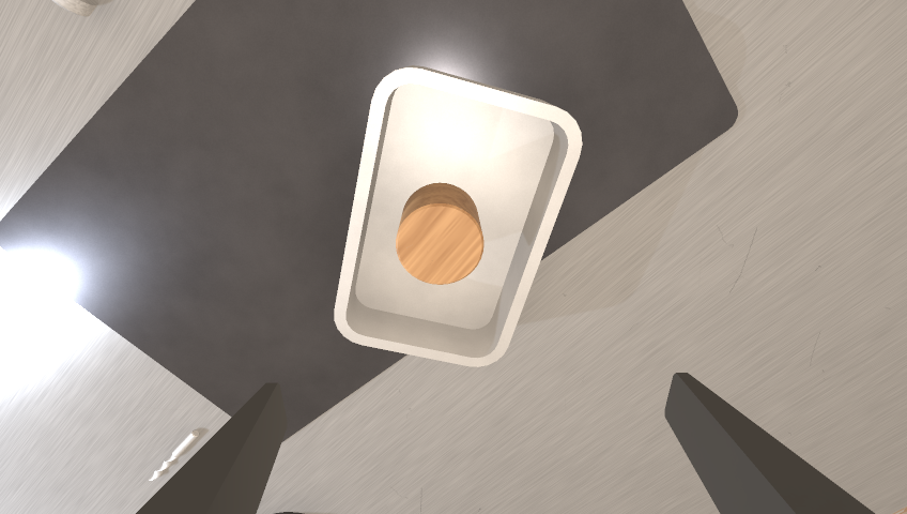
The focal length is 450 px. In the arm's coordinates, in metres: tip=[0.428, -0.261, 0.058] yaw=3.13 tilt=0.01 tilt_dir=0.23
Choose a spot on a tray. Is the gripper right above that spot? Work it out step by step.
Tray: at (504, 193)
Where the gripper would land: (460, 223)
Gap right in the image ~ 0.030 m
Gap up in the image ~ 0.003 m
Image right, in the arm's axes = (cos(yaw), sin(yaw)) = (cos(3.13), sin(3.13)) = (-1.000, 0.012)
Image up, in the arm's axes = (-sin(yaw), cos(yaw)) = (-0.012, -1.000)
Move = gap right * image right + gap up * image up = 0.030 * (-1.000, 0.012) + 0.003 * (-0.012, -1.000) = (-0.030, -0.003) m
Goal = tip + move = (0.428, -0.261) + (-0.030, -0.003) = (0.398, -0.264) m
Length of the move = sqrt((-0.030)**2 + (-0.003)**2) = 0.030 m
Lined up (within 0.02 m)? 0.030 >= 0.02, so no
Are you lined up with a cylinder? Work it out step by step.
Cylinder: at (440, 235)
Where the gripper would land: (460, 223)
Gap right in the image ~ -0.011 m
Gap up in the image ~ -0.007 m
Image right, in the arm's axes = (cos(yaw), sin(yaw)) = (cos(3.13), sin(3.13)) = (-1.000, 0.012)
Image up, in the arm's axes = (-sin(yaw), cos(yaw)) = (-0.012, -1.000)
Move = gap right * image right + gap up * image up = -0.011 * (-1.000, 0.012) + (-0.007) * (-0.012, -1.000) = (0.011, 0.007) m
Goal = tip + move = (0.428, -0.261) + (0.011, 0.007) = (0.439, -0.254) m
Length of the move = sqrt(0.011**2 + 0.007**2) = 0.013 m
Lined up (within 0.02 m)? 0.013 < 0.02, so yes
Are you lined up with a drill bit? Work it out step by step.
Drill bit: at (175, 453)
Where the gripper would land: (460, 223)
Gap right in the image ~ -0.234 m
Gap up in the image ~ -0.217 m
Image right, in the arm's axes = (cos(yaw), sin(yaw)) = (cos(3.13), sin(3.13)) = (-1.000, 0.012)
Image up, in the arm's axes = (-sin(yaw), cos(yaw)) = (-0.012, -1.000)
Move = gap right * image right + gap up * image up = -0.234 * (-1.000, 0.012) + (-0.217) * (-0.012, -1.000) = (0.237, 0.214) m
Goal = tip + move = (0.428, -0.261) + (0.237, 0.214) = (0.665, -0.047) m
Length of the move = sqrt(0.237**2 + 0.214**2) = 0.319 m
Lined up (within 0.02 m)? 0.319 >= 0.02, so no
